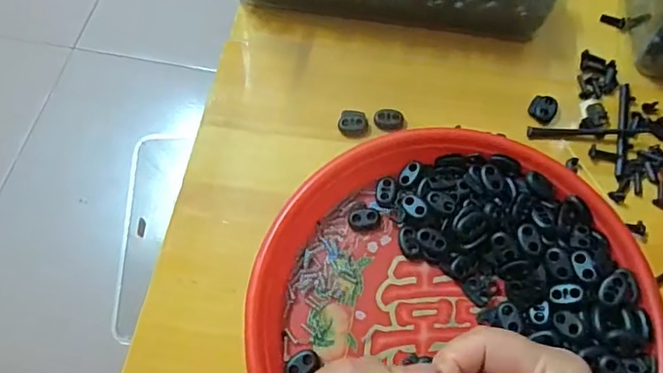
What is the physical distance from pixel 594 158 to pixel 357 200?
16.9cm

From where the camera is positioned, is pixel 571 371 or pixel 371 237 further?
pixel 371 237

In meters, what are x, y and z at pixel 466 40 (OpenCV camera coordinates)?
(0.107, -0.116, 0.402)

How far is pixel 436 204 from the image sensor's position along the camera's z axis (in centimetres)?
33.9

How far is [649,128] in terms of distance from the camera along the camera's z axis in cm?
36.1

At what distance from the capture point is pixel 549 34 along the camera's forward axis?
1.311 ft

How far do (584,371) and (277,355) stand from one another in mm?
170

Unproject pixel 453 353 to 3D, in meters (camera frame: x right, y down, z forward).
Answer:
(0.056, 0.075, 0.239)

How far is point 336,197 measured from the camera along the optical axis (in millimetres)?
352

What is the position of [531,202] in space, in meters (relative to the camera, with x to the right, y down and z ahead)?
(0.129, 0.010, 0.329)

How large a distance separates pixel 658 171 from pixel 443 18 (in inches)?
7.28

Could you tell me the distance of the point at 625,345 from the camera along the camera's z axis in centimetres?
28.6

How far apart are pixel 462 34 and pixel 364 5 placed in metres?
0.081

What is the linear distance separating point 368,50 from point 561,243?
7.99 inches

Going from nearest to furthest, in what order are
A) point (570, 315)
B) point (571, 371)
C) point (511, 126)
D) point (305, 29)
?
point (571, 371)
point (570, 315)
point (511, 126)
point (305, 29)

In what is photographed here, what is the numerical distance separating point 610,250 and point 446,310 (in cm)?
10.6

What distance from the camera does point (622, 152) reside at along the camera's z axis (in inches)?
14.02

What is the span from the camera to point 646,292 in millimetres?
301

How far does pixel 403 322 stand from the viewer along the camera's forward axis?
32.8cm

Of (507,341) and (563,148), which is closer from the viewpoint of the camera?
(507,341)

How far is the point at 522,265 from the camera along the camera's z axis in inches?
12.31

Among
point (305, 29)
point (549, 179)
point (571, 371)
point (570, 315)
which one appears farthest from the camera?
point (305, 29)

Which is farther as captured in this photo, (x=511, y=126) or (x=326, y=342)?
(x=511, y=126)
